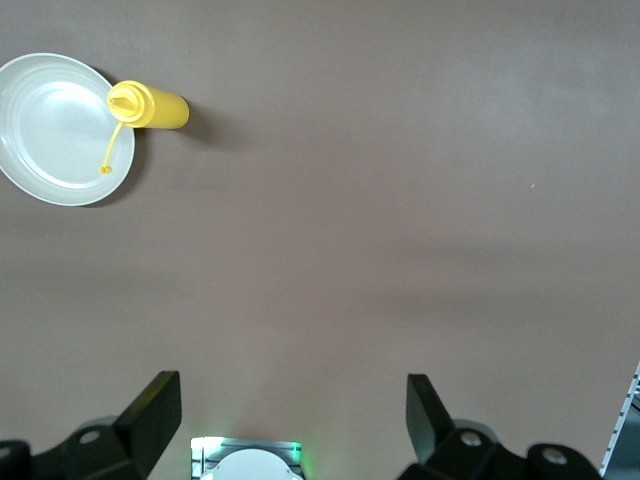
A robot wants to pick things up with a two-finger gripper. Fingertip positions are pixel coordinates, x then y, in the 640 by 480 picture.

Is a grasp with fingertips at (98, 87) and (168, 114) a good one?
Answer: Yes

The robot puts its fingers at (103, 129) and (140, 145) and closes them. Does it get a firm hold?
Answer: Yes

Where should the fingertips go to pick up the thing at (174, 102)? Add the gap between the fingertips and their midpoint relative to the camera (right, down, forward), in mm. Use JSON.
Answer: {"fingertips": [[116, 61], [152, 144]], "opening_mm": 88, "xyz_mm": [-200, -146, 408]}

